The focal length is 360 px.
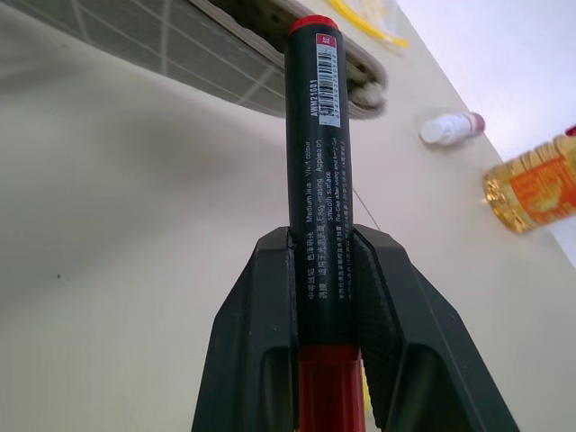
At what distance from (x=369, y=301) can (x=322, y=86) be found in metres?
0.055

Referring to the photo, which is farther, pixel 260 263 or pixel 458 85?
pixel 458 85

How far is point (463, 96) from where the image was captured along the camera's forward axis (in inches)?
23.75

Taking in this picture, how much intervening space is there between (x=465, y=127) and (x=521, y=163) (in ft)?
0.278

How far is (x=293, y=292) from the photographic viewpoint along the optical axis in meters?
0.070

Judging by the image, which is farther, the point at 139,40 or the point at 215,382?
the point at 139,40

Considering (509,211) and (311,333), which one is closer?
(311,333)

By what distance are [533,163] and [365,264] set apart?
1.536ft

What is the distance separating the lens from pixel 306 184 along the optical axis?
3.45 inches

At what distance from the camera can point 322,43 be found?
9.4cm

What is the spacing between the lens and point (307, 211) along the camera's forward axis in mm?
86

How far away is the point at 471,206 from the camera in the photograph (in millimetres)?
438

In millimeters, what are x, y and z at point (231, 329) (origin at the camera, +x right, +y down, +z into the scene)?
(-9, 20, 62)

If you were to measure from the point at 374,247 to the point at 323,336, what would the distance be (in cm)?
2.3

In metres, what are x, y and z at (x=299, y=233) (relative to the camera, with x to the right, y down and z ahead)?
(0.004, 0.004, 0.085)

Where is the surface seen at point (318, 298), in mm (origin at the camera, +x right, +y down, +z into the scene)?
(8, 18, 80)

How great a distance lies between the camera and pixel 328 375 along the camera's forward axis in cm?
7.8

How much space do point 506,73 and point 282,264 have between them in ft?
2.158

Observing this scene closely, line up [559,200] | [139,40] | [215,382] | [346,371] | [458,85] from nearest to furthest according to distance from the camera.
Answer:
[215,382] → [346,371] → [139,40] → [559,200] → [458,85]

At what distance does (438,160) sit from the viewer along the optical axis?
44.0 cm

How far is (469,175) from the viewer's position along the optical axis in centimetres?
47.7

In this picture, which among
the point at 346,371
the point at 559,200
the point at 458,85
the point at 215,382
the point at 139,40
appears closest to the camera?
the point at 215,382
